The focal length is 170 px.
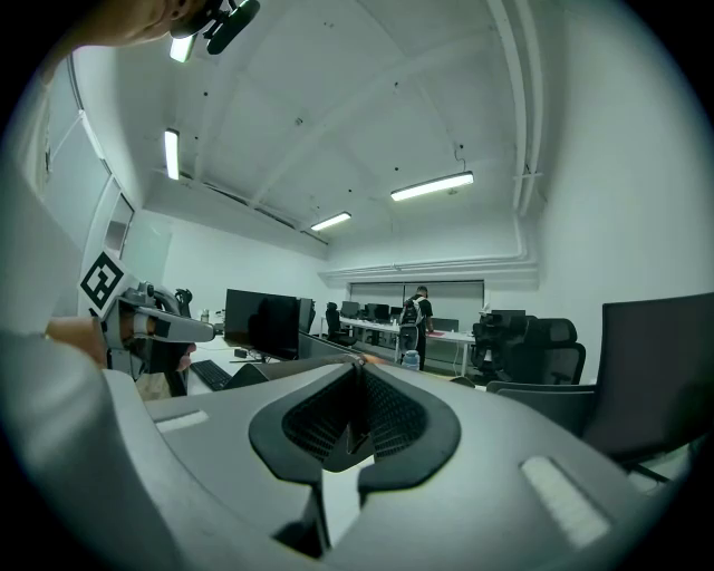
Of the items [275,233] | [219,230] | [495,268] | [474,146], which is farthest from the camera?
[275,233]

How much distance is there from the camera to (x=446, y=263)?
2.751 meters

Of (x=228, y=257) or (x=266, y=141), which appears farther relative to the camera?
(x=228, y=257)

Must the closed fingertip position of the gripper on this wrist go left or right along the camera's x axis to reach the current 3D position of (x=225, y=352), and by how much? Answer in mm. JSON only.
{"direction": "left", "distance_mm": 936}

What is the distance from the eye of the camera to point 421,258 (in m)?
3.497

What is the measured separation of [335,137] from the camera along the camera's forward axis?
200.8 centimetres

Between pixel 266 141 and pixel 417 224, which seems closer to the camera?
pixel 266 141

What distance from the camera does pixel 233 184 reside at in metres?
3.035

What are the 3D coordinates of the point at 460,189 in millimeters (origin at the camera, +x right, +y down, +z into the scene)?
(1818, -1668, 2503)

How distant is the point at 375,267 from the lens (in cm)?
383.3

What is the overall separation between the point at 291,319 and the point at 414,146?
2701 millimetres

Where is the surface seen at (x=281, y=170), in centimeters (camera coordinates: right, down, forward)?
(-133.5, -196.5, 246.8)

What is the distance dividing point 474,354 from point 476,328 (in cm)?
42.4

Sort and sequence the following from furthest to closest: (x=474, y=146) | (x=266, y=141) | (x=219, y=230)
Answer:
(x=219, y=230) > (x=266, y=141) > (x=474, y=146)

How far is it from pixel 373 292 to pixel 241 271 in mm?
3387

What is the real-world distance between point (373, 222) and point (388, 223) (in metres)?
0.404

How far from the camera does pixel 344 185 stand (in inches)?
119.73

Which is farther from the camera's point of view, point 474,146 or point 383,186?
point 383,186

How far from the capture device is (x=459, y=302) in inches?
122.36

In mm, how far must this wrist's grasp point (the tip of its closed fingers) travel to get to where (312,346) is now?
780

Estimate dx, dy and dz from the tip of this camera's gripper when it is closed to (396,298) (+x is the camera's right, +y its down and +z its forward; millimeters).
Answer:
(969, 345, 4025)

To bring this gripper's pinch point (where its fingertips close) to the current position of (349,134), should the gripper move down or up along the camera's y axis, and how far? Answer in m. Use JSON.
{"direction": "up", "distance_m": 2.158}

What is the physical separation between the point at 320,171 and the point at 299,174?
45.7cm

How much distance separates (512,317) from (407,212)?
2.979m

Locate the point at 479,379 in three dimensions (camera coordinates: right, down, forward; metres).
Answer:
(2.060, 1.661, 2.263)

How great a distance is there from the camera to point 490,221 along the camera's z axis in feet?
8.507

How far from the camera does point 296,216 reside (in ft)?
14.477
